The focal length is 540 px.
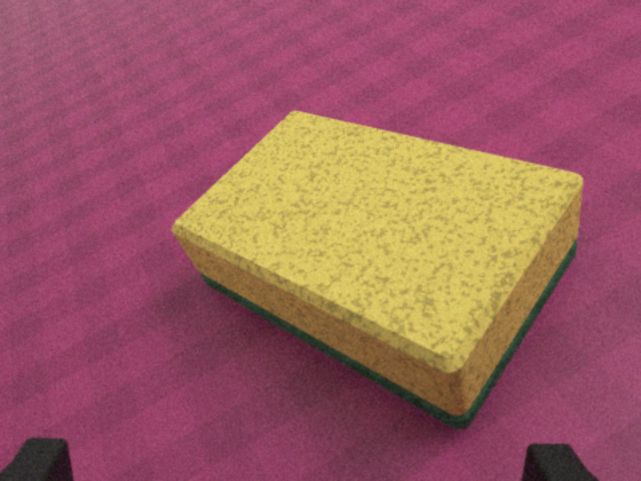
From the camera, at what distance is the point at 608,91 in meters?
0.182

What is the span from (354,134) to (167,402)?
0.298 ft

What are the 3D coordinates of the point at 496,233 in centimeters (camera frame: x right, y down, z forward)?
(3.7, -0.2, 11.9)

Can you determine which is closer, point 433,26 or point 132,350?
point 132,350

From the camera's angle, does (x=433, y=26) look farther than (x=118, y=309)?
Yes

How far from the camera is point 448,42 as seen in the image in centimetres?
22.9

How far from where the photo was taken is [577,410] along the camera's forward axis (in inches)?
4.61

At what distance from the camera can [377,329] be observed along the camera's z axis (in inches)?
4.36

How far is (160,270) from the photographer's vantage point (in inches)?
7.09

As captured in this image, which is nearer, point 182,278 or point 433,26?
point 182,278

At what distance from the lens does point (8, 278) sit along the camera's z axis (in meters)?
0.200

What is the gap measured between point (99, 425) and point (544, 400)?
0.368 feet

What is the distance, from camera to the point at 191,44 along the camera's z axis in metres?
0.302

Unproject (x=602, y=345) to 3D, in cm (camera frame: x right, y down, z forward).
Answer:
(6.2, 2.3, 12.5)

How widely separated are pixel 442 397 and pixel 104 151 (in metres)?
0.198

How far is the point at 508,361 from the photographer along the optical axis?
12.6cm

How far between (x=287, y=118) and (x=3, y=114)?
0.757ft
